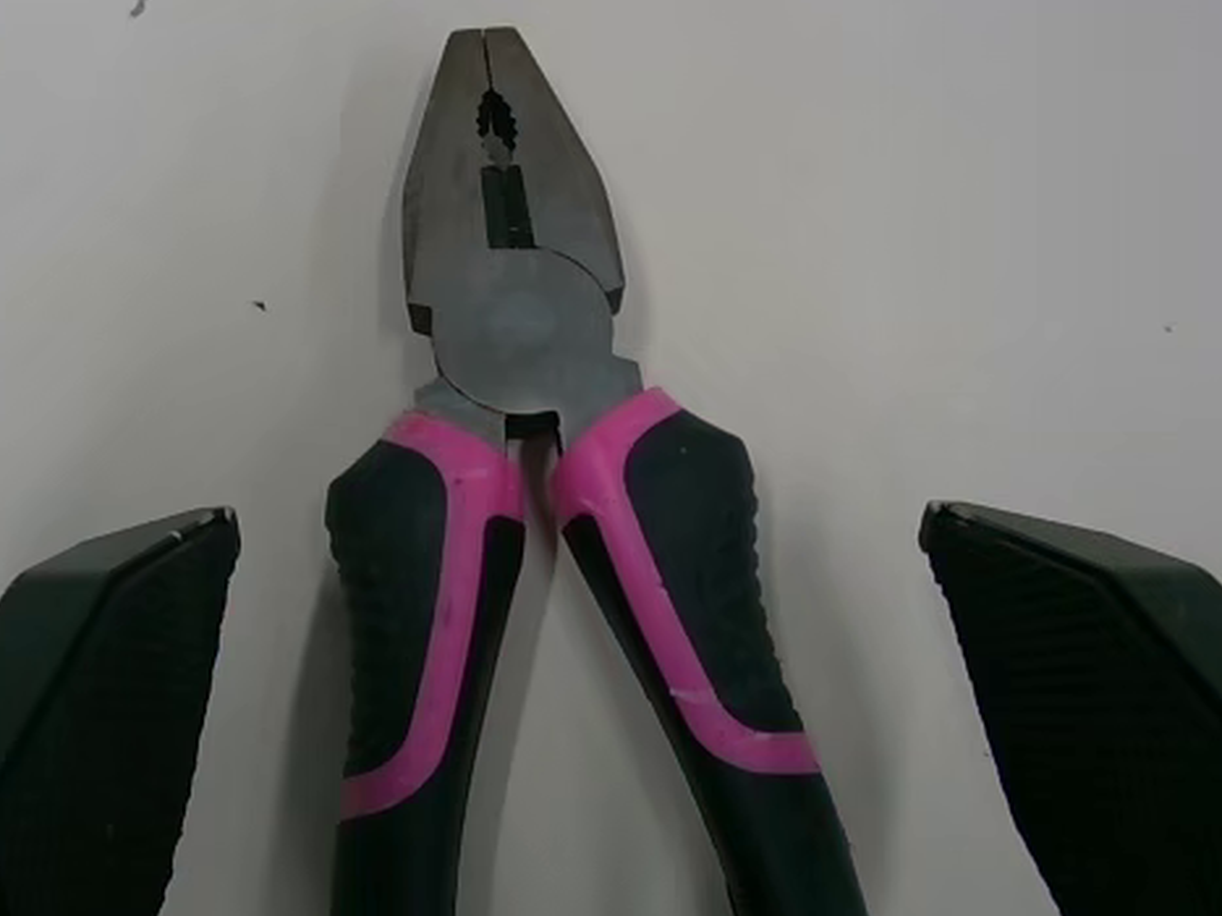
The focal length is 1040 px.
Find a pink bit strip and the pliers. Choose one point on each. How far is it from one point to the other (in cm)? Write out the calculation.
Pink bit strip: at (482, 480), depth ≈ 11.6 cm
Pliers: at (511, 239), depth ≈ 13.3 cm
Offset in the image plane ≈ 3.1 cm
Depth offset = 13.3 - 11.6 = 1.7 cm
Total distance = √(offset in the image plane² + depth offset²) = √(3.1² + 1.7²) = 3.5 cm
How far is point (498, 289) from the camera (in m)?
0.130
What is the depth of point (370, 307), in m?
0.150
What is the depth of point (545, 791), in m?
0.123
